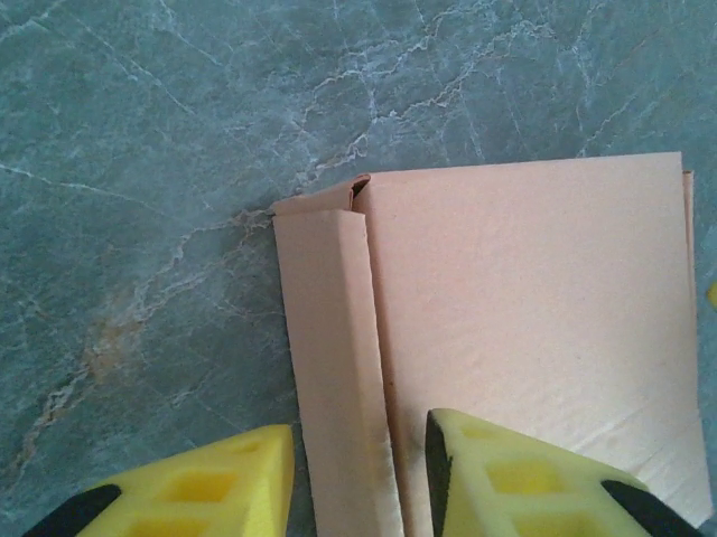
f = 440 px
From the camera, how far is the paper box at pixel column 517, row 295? I'd say 113 mm.
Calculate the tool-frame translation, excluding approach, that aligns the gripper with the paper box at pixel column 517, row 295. About 40 mm right and 17 mm up.
